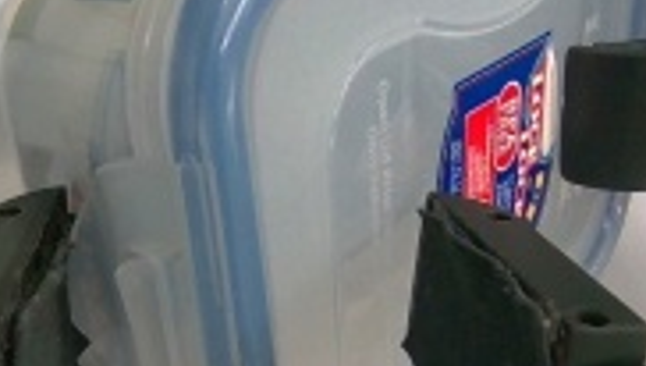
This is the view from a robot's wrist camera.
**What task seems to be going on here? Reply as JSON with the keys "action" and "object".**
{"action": "grasping or handling", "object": "clear plastic container"}

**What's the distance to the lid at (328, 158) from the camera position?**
Approximately 90 millimeters.

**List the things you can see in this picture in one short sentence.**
There is a clear plastic container with a blue seal, a blue and red label stuck on it, and black gripper parts.

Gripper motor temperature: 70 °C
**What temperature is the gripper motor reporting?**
The gripper motor is reporting 70 °C.

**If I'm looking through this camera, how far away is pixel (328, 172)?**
Approximately 91 millimeters.

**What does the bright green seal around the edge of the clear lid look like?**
The seal is blue, not green.

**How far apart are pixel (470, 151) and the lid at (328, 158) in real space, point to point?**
Approximately 37 millimeters.

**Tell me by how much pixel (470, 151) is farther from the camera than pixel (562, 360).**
Approximately 47 millimeters.

